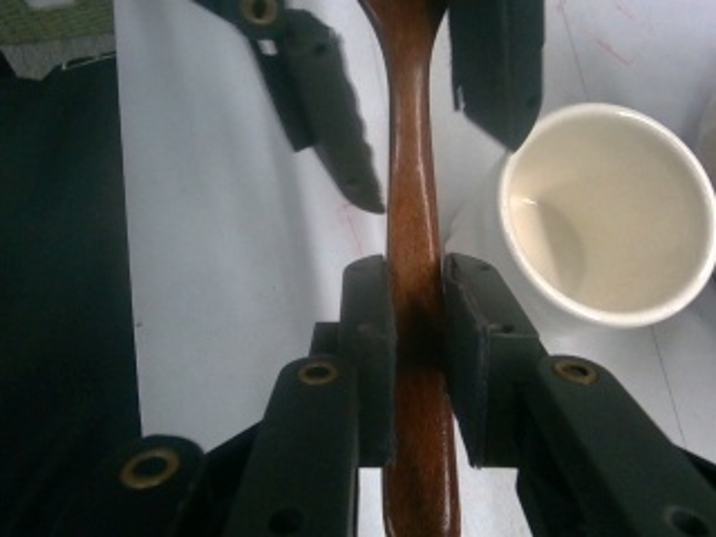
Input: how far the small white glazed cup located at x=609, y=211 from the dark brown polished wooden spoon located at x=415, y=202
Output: About 4.2 inches, straight-line.
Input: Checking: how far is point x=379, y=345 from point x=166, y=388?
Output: About 5.2 inches apart.
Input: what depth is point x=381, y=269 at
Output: I'd say 3.7 inches.
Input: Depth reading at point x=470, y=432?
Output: Approximately 3.1 inches.
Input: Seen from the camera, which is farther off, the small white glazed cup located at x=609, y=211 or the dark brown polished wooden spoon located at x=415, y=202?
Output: The small white glazed cup, by depth.
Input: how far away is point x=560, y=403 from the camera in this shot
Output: 2.4 inches from the camera.
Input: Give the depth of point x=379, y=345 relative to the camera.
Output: 2.9 inches, roughly.
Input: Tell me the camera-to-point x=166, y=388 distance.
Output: Maybe 7.0 inches.
